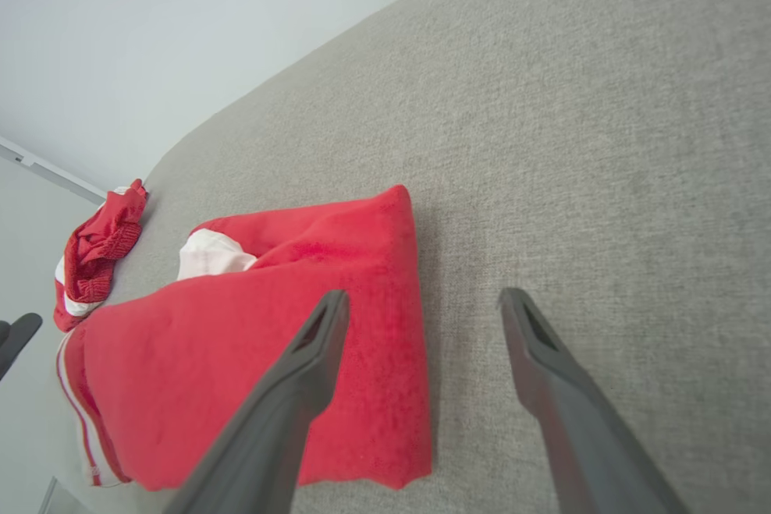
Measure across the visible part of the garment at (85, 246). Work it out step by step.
Real size ≈ 5.4 cm
Endpoints: (68, 238), (114, 262)
Size in the image = √((114 − 68)² + (262 − 238)²) = 52 px
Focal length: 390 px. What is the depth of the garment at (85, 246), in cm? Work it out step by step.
Distance from the camera = focal length × real size ÷ size in the image = 390 × 5.4 ÷ 52 = 40.5 cm
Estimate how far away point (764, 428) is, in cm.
9.1
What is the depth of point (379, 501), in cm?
14.4
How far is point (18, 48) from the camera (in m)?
0.682
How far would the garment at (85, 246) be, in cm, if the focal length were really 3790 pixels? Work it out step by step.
Distance from the camera = focal length × real size ÷ size in the image = 3790 × 5.4 ÷ 52 = 393.6 cm
